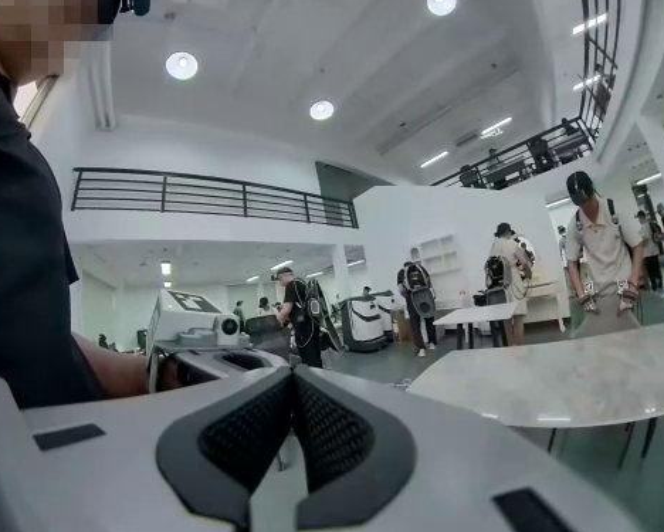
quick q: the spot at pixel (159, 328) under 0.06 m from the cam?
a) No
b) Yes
a
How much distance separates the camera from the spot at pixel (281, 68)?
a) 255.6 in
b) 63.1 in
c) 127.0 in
c
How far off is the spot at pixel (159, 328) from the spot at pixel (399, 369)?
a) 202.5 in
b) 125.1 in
b
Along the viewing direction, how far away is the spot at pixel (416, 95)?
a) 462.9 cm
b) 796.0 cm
a
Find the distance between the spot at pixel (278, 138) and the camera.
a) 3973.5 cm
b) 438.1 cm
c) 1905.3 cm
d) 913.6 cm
b
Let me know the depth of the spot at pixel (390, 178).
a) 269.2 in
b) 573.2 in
a
